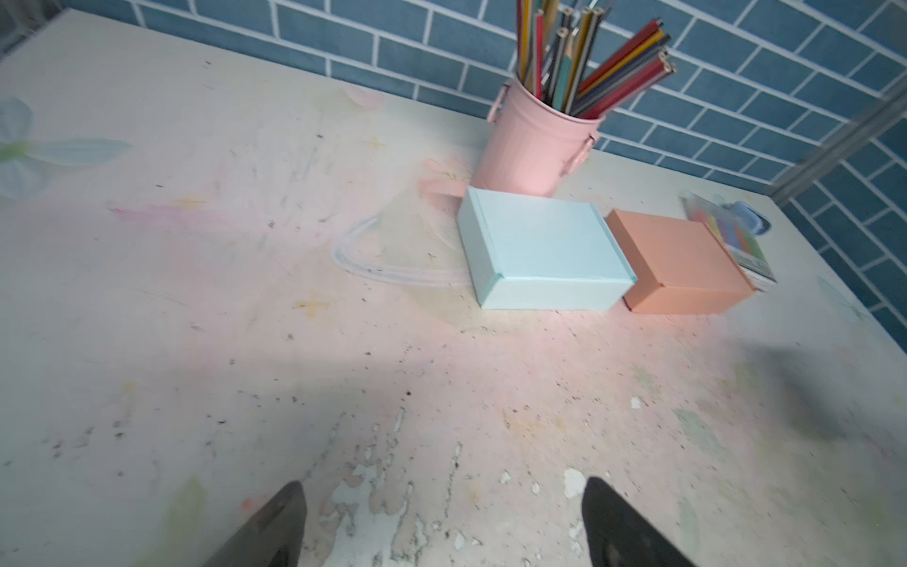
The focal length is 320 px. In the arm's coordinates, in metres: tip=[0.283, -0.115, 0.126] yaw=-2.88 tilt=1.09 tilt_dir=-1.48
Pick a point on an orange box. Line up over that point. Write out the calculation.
Orange box: pixel (691, 276)
Spot straight below the gripper: (376, 520)
Offset right in the picture ≈ 0.307 m
Offset up in the picture ≈ 0.204 m
Picture right, in the arm's axes = (cos(yaw), sin(yaw)) = (cos(-2.88), sin(-2.88)) = (-0.966, -0.259)
Picture up, in the arm's axes = (-sin(yaw), cos(yaw)) = (0.259, -0.966)
Move = offset right × picture right + offset up × picture up = 0.307 × (-0.966, -0.259) + 0.204 × (0.259, -0.966) = (-0.244, -0.277) m
Target = tip + move = (0.283, -0.115) + (-0.244, -0.277) = (0.039, -0.392) m
Length of the move = √((-0.244)² + (-0.277)²) = 0.369 m
Lined up to begin with (within 0.02 m)? 0.369 ≥ 0.02, so no
